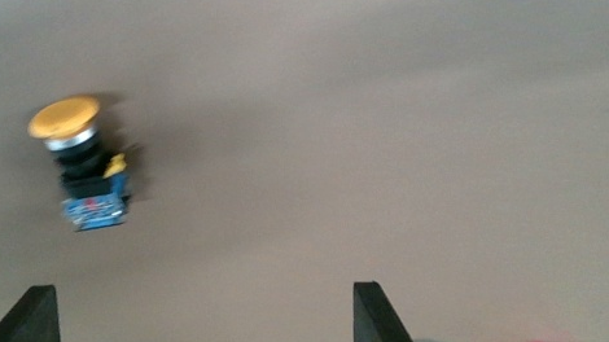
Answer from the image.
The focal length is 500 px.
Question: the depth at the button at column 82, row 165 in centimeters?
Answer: 30

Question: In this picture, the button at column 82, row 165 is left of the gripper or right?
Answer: left

